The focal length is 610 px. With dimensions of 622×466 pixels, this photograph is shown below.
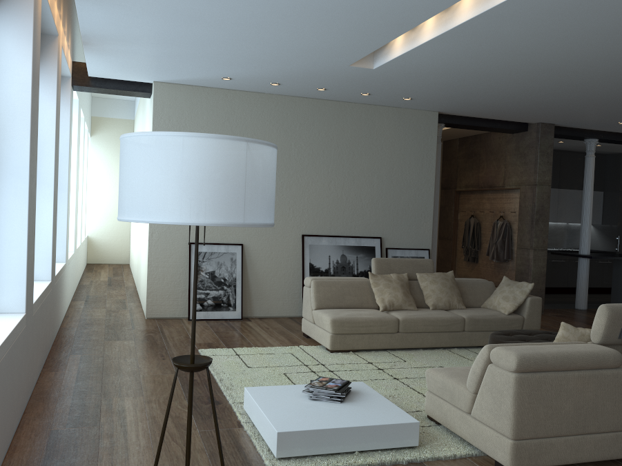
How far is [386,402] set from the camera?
4.07 m

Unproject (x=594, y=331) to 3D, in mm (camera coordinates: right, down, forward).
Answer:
(1785, 619, 3841)

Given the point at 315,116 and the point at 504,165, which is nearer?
the point at 315,116

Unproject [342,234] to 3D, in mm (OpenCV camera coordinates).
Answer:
(433, 24, 8536)

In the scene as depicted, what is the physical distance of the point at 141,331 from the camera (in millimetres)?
6946

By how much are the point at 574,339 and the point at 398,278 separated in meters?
3.14

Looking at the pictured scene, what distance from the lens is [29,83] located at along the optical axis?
13.3ft

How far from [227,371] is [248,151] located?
3245 mm

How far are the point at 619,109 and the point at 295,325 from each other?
5.18 m

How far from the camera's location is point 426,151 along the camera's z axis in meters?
8.89

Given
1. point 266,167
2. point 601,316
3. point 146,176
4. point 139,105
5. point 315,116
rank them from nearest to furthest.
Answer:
1. point 146,176
2. point 266,167
3. point 601,316
4. point 315,116
5. point 139,105

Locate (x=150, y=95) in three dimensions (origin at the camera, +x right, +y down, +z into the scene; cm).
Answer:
(-211, -182, 810)

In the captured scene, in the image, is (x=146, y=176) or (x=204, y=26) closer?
(x=146, y=176)

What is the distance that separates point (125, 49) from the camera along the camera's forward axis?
20.3 feet

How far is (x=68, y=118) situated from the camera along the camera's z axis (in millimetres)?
7647

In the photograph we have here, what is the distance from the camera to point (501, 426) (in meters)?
3.47

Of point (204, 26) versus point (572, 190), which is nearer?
point (204, 26)

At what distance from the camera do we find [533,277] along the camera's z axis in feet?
31.3

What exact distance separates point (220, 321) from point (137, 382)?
113 inches

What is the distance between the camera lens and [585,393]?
3518 mm

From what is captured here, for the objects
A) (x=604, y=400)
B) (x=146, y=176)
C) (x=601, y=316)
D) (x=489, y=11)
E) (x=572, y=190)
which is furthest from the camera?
(x=572, y=190)

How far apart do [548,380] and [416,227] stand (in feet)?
18.2

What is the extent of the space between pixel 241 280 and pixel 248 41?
132 inches
